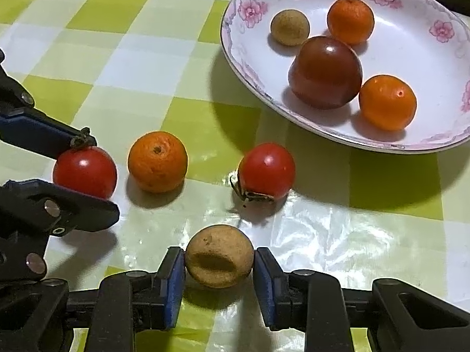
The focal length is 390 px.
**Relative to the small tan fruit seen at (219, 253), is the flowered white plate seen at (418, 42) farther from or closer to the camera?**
Farther.

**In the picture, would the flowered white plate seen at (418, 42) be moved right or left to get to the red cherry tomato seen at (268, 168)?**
Left.

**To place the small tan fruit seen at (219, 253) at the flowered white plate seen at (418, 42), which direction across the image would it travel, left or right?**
Right.

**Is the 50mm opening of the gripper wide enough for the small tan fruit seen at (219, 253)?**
Yes.

